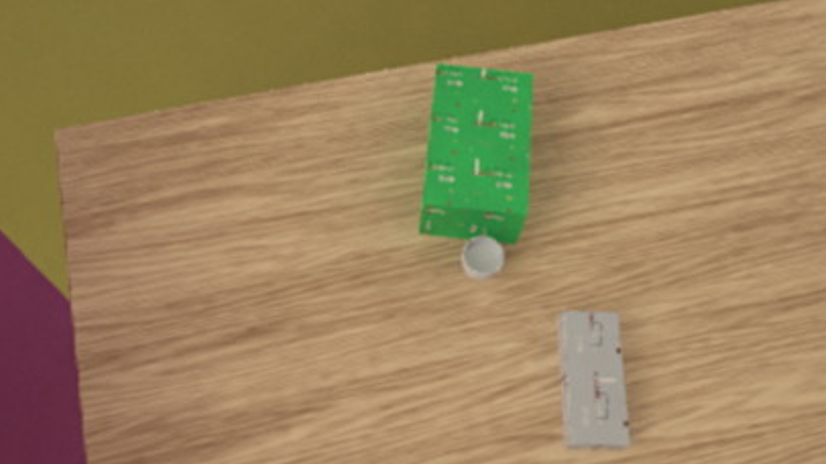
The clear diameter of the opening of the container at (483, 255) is 0.037m.
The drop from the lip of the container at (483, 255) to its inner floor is 0.016m.
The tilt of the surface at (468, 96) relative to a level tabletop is 0 degrees.
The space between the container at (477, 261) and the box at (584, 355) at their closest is 0.070m.
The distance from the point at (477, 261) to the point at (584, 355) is 0.135m.
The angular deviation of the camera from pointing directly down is 26 degrees.
